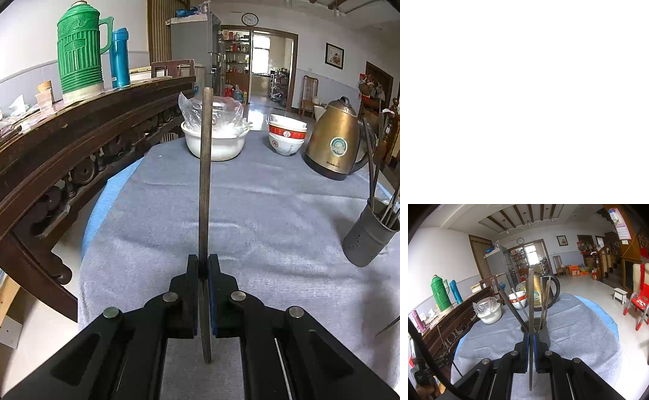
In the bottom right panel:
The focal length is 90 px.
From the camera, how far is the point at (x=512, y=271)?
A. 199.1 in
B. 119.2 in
B.
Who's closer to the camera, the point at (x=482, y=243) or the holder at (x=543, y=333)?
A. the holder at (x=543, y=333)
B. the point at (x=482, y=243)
A.
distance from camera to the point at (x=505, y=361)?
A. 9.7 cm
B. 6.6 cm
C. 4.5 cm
B.
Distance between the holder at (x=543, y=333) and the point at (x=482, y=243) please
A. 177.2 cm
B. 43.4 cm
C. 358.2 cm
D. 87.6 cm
C.
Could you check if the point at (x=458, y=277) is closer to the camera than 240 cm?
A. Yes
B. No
A.
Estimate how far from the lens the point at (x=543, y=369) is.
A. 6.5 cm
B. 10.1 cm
A.
